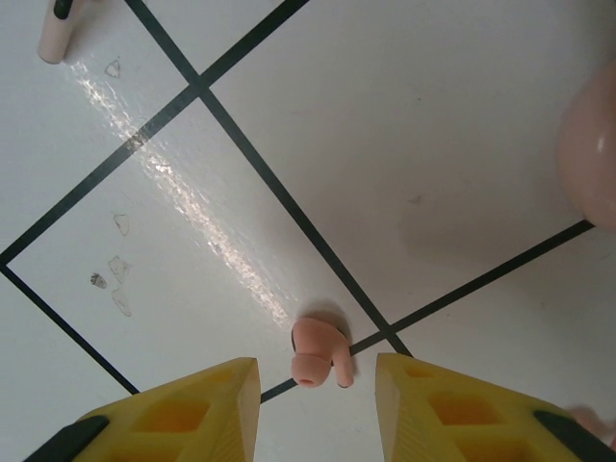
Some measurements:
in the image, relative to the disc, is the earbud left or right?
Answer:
left
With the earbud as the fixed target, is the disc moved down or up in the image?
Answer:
down
